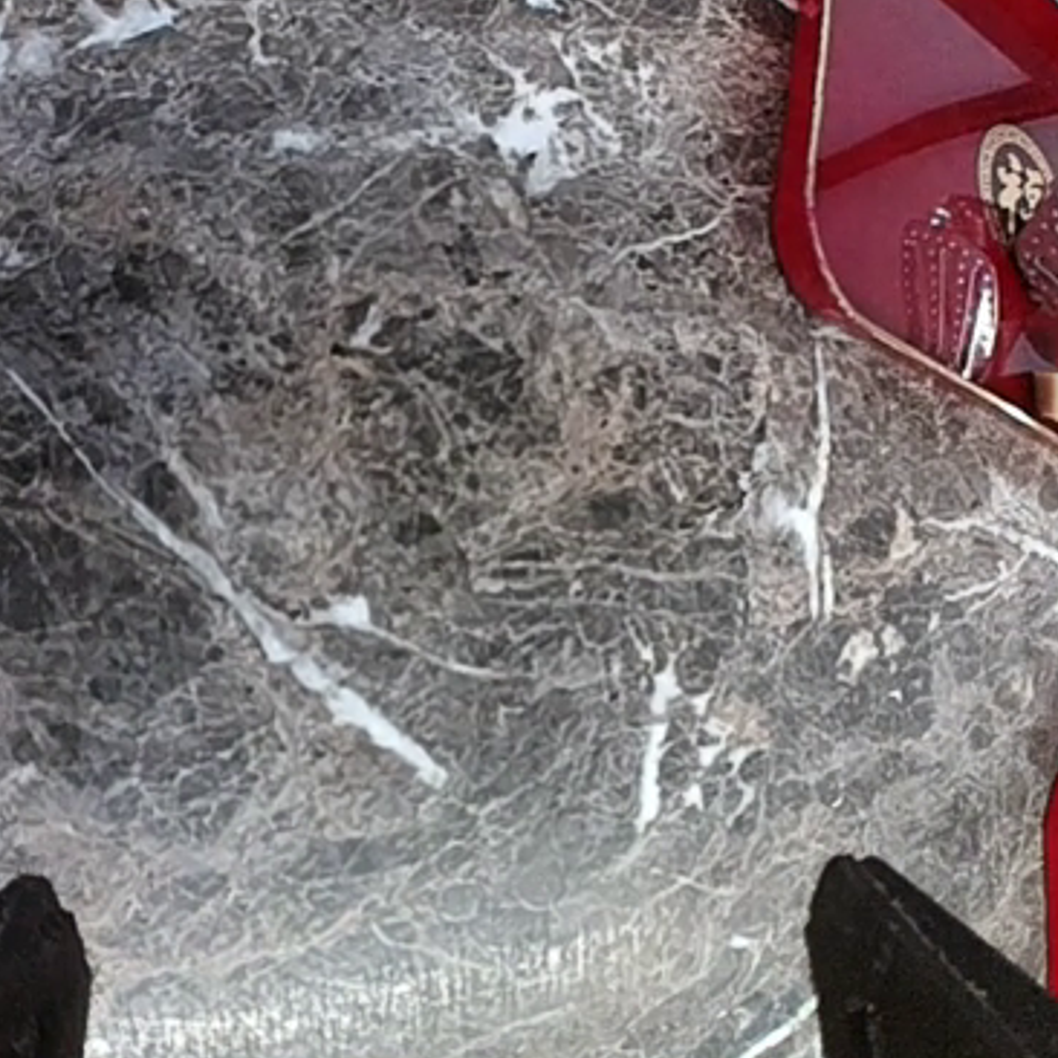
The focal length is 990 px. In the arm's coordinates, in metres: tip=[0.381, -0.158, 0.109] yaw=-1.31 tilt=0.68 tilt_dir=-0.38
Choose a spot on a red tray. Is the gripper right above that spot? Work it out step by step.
Red tray: at (932, 41)
Going straight down, the gripper lands at: (231, 748)
Error right in the picture ~ 0.219 m
Error up in the picture ~ 0.190 m
Picture right, in the arm's axes = (cos(yaw), sin(yaw)) = (cos(-1.31), sin(-1.31)) = (0.258, -0.966)
Picture up, in the arm's axes = (-sin(yaw), cos(yaw)) = (0.966, 0.258)
Move = error right * picture right + error up * picture up = 0.219 * (0.258, -0.966) + 0.190 * (0.966, 0.258) = (0.240, -0.163) m
New position = tip + move = (0.381, -0.158) + (0.240, -0.163) = (0.621, -0.321) m
Length of the move = sqrt(0.240**2 + (-0.163)**2) = 0.290 m
Lined up (within 0.02 m)? 0.290 >= 0.02, so no
